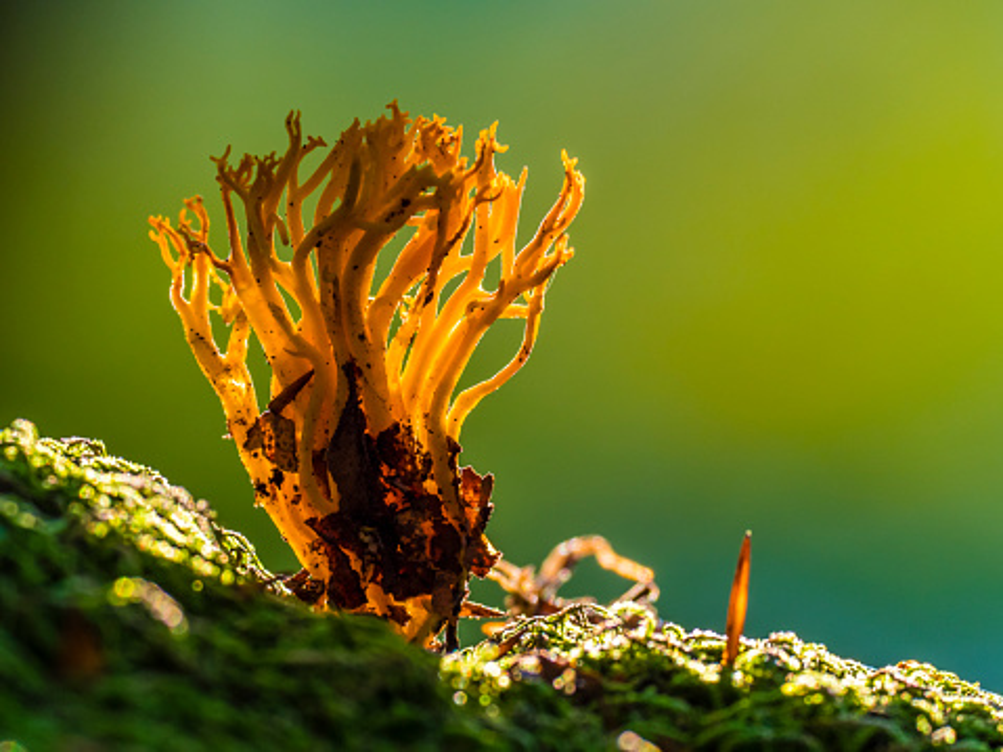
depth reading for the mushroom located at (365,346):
0.164 m.
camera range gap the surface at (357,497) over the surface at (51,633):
0.052 m.
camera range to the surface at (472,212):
0.169 m.
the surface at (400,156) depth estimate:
0.167 m.
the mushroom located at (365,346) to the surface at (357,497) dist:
0.018 m.
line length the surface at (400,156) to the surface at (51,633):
0.078 m.
